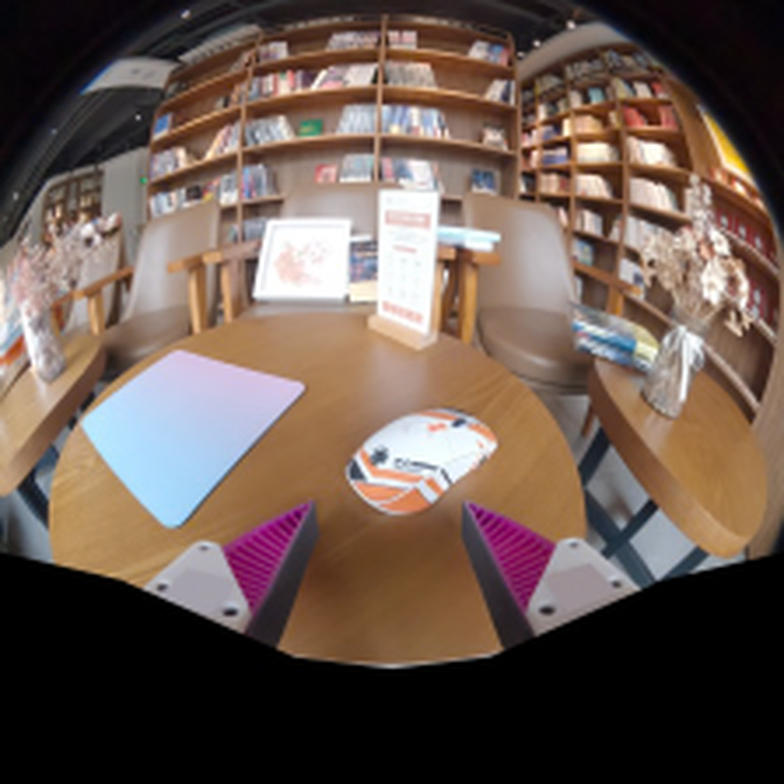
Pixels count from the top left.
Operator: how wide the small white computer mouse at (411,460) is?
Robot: About 63mm.
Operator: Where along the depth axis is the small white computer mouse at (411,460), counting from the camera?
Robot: About 204mm.
